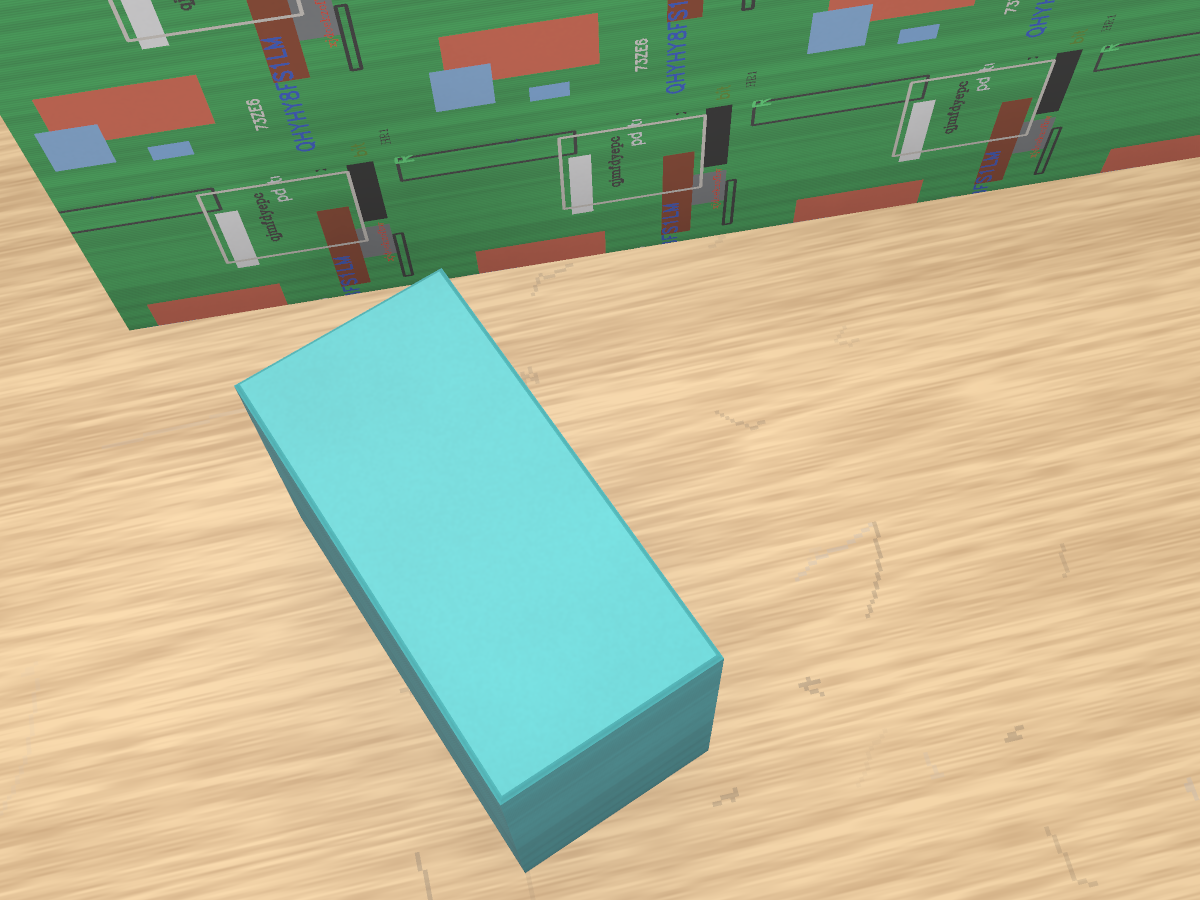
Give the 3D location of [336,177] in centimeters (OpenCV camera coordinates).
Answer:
(-4.5, -4.6, 26.8)

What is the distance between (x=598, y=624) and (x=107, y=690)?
101 mm

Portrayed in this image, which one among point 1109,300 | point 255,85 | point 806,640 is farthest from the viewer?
point 1109,300

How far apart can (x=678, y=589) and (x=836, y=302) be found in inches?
2.56

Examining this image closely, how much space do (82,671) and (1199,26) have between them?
222 millimetres

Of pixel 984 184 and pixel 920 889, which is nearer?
pixel 920 889

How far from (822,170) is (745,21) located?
0.160 ft

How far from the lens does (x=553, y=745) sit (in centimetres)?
21.2

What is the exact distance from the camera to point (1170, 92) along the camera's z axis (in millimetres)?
289

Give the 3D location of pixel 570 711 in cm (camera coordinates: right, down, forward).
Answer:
(-0.4, 3.5, 21.4)

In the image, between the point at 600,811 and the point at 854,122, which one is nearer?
the point at 600,811

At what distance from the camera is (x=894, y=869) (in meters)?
0.256

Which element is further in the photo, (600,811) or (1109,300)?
(1109,300)

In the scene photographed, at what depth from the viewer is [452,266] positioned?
299 mm

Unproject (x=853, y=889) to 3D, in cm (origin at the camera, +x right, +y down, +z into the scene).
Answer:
(4.1, 7.1, 25.5)

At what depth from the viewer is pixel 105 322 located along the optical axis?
0.302 metres

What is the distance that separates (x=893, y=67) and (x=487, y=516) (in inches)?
4.22

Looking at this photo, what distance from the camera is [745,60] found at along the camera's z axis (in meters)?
0.258

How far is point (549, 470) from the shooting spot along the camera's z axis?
0.749 feet

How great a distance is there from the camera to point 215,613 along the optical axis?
0.277 metres

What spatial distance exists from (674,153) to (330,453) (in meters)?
0.089

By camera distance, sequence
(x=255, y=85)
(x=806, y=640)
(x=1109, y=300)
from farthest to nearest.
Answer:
(x=1109, y=300), (x=806, y=640), (x=255, y=85)

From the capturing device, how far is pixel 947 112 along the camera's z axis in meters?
0.282
